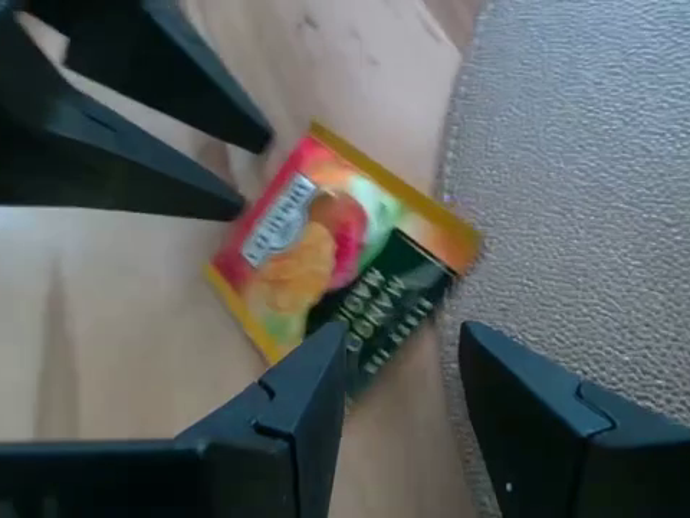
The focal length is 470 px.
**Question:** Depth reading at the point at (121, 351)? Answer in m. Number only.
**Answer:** 0.169

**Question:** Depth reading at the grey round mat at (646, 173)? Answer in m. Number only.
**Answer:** 0.097

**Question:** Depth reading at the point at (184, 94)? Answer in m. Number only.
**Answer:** 0.157

